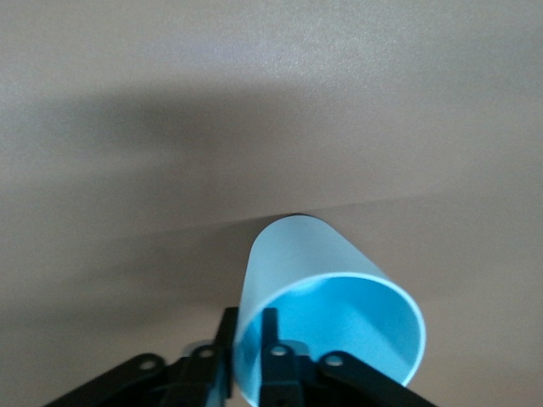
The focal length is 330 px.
The z-distance from the camera to point (459, 195) is 7.6 inches.
In the comparison between point (244, 191) and point (251, 348), the closer to the camera is point (251, 348).
The 3D distance between point (251, 348) and point (461, 168) comes to 6.0 inches.
